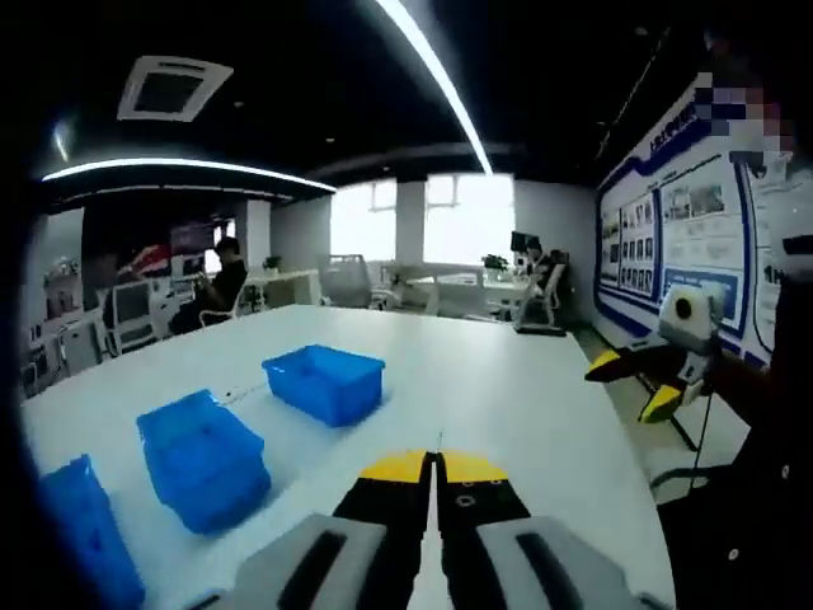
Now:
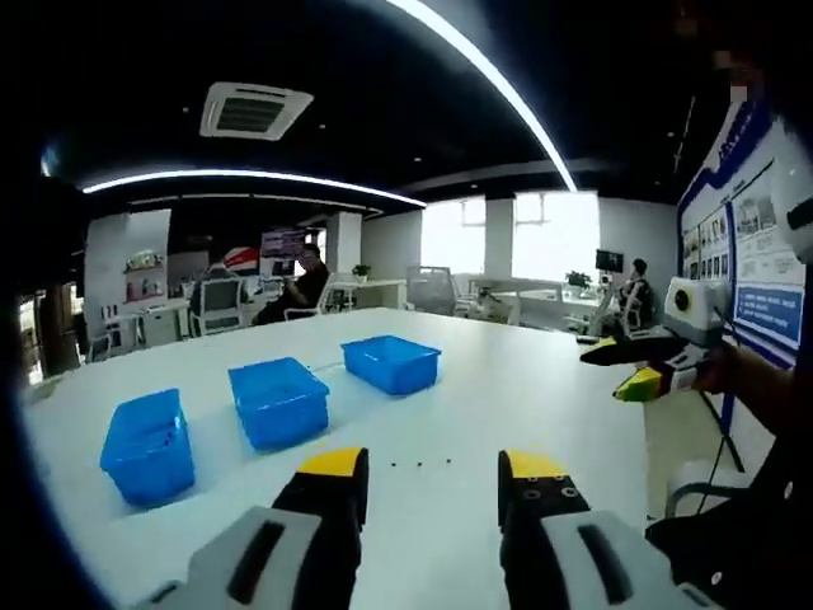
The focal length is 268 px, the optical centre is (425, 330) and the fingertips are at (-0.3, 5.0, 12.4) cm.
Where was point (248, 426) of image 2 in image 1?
[178, 506]
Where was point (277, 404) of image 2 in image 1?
[206, 476]
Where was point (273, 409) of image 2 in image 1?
[203, 483]
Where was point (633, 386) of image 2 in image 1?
[657, 409]
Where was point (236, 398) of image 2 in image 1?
[152, 469]
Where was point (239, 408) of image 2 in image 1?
[159, 488]
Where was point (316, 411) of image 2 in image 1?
[254, 474]
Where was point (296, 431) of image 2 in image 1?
[236, 502]
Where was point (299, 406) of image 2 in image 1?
[232, 471]
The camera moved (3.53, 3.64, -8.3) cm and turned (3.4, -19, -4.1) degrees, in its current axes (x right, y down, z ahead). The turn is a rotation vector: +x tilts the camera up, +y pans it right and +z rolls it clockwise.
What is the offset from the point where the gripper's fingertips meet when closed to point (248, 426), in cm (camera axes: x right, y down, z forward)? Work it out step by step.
In image 1: (178, 506)
Lens distortion: too large to triangulate
Depth by eye ~ 24.1 cm
Right of the camera ~ -20.2 cm
Down from the camera ~ 10.9 cm
Offset = (right, down, depth) - fingertips = (-20.2, 10.9, 24.1) - (-0.3, 5.0, 12.4) = (-19.9, 5.9, 11.7) cm
Between the fingers? no
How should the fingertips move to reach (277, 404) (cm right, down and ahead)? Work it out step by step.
In image 1: (206, 476)
Lens distortion: too large to triangulate
Depth by eye ~ 26.5 cm
Right of the camera ~ -17.0 cm
Down from the camera ~ 8.5 cm
Offset = (right, down, depth) - fingertips = (-17.0, 8.5, 26.5) - (-0.3, 5.0, 12.4) = (-16.7, 3.5, 14.1) cm
Between the fingers? no
